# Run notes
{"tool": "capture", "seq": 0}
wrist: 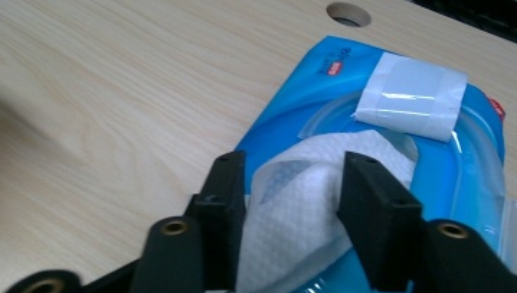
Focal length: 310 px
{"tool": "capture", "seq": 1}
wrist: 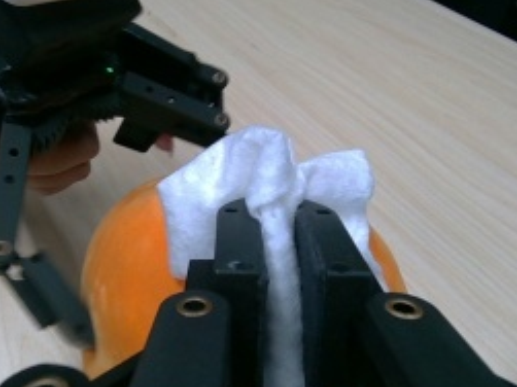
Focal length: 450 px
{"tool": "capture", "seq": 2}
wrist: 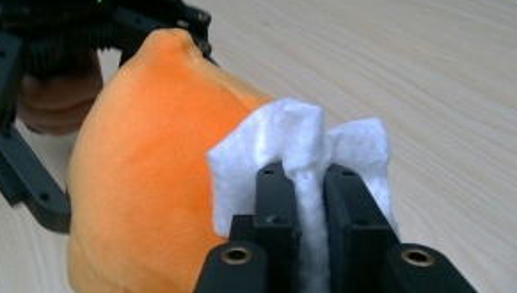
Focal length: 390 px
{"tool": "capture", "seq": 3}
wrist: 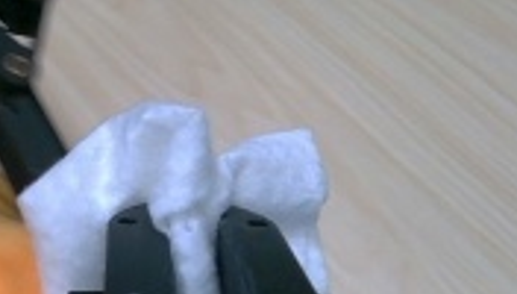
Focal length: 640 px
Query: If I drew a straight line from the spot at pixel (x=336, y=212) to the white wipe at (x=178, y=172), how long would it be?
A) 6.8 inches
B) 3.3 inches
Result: A)
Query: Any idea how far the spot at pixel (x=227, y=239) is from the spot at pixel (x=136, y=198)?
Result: 0.7 inches
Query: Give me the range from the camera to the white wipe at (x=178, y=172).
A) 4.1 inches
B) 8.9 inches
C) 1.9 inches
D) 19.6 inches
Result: A)
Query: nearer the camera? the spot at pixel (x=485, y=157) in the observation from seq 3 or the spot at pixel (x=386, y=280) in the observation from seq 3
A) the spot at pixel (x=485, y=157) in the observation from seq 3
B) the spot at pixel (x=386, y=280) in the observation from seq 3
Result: B)
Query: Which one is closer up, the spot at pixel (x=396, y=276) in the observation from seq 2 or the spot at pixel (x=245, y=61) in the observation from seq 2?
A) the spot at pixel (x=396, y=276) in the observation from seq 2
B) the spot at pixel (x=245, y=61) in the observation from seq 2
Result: A)
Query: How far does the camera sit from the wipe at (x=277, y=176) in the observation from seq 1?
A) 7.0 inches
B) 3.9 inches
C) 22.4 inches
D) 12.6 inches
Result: B)
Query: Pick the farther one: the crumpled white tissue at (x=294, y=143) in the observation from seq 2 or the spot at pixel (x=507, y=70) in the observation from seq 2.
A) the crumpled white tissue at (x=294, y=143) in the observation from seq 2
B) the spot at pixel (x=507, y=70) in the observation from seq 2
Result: B)
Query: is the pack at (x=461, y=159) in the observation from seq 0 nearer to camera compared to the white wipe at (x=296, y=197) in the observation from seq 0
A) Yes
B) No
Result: B)
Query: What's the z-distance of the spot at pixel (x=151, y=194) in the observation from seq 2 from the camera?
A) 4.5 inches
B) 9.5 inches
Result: A)
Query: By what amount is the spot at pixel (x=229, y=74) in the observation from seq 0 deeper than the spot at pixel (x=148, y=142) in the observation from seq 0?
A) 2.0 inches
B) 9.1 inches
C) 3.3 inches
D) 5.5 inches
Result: A)
